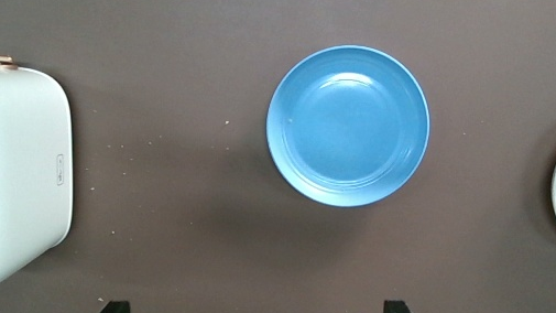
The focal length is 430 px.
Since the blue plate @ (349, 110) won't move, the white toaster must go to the right in the image to meet it.
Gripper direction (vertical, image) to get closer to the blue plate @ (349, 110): up.
